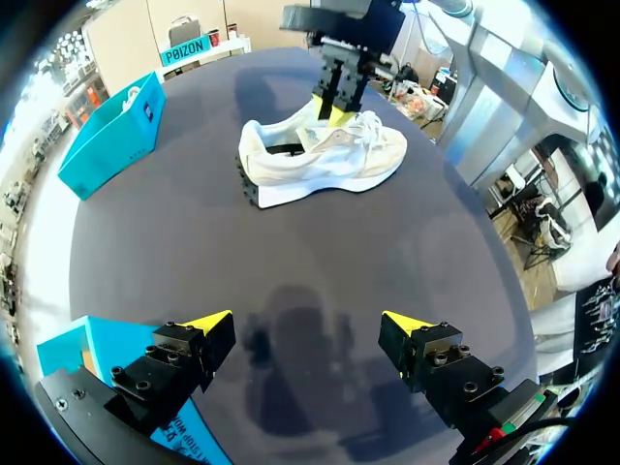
Q: Which one is closer to the lens, the spot at (213, 121) or the spot at (241, 86), in this image?
A: The spot at (213, 121)
Q: depth of the spot at (399, 191)
A: Approximately 0.329 m
Q: How much further away from here is the spot at (324, 68) than the spot at (362, 70)?
A: Approximately 0.036 m
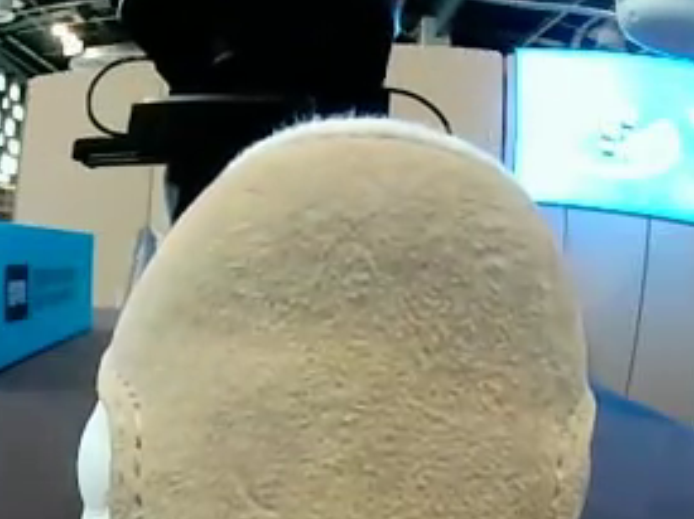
Q: Which one is closer to the lens, the spot at (442, 346) or the spot at (667, 280), in this image?
A: The spot at (442, 346)
Q: depth of the spot at (349, 230)
A: Approximately 0.068 m
Q: How much further away from here is the spot at (505, 86) than the spot at (664, 467)?
A: Approximately 1.877 m
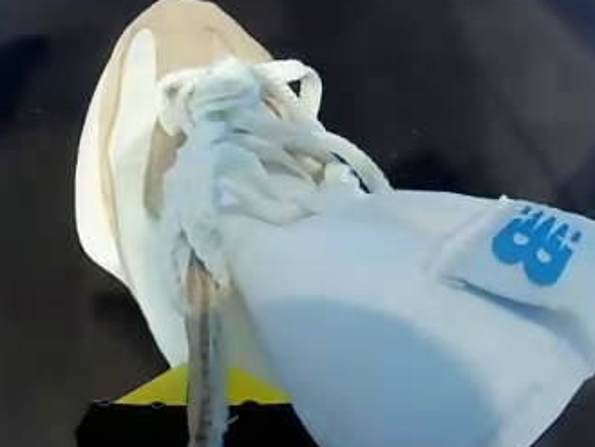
Q: depth of the spot at (87, 75)
A: Approximately 0.197 m
Q: How much further away from here is the spot at (472, 113) than the spot at (71, 151)?
A: Approximately 0.033 m
